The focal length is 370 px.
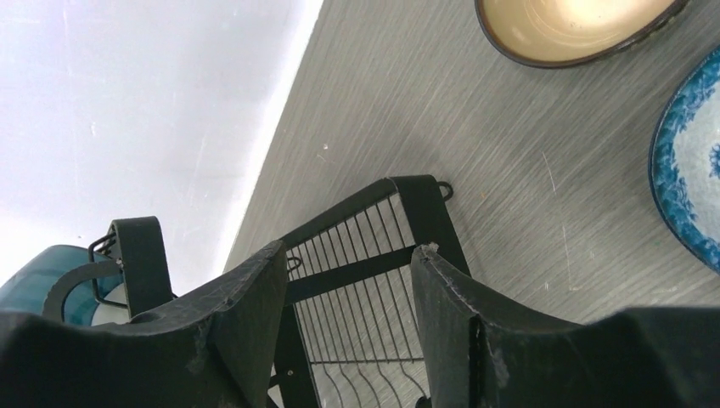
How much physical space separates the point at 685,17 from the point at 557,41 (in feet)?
0.205

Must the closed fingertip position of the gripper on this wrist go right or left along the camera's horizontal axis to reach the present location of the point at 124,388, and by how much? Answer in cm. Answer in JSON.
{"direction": "left", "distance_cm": 2.8}

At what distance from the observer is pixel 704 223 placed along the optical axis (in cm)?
16.3

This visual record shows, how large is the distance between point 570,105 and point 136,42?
40.8 cm

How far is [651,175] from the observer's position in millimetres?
164

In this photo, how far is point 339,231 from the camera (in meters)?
0.437

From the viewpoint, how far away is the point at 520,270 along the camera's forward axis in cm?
27.5

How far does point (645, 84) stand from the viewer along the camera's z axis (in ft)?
0.677

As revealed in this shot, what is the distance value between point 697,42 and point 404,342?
12.51 inches

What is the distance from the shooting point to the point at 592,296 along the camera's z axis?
0.785 ft

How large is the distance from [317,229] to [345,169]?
87 millimetres

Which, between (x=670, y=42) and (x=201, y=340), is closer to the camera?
(x=201, y=340)

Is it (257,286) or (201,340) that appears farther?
(257,286)

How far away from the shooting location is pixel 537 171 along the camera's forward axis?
0.845ft

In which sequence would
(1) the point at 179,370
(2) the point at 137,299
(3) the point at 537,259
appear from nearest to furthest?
(1) the point at 179,370
(2) the point at 137,299
(3) the point at 537,259

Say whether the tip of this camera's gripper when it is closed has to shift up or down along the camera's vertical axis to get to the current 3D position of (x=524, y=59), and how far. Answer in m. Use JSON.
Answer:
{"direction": "up", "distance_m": 0.099}

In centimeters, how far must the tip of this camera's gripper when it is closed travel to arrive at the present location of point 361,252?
26.2

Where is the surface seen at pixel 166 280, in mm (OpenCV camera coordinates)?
(-86, 33, 166)

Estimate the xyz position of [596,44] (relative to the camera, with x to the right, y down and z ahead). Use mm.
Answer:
(118, -81, 179)

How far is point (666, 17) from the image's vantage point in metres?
0.156

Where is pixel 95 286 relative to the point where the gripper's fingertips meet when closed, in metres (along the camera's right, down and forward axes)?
(-0.111, 0.016, 0.009)

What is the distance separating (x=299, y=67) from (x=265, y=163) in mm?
160

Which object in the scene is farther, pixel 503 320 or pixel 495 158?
pixel 495 158

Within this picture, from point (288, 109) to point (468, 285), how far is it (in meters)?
0.442

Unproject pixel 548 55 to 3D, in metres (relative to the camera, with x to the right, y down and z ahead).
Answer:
(0.103, -0.081, 0.193)

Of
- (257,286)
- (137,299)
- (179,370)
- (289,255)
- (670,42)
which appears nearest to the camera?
(179,370)

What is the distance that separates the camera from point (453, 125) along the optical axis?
0.305m
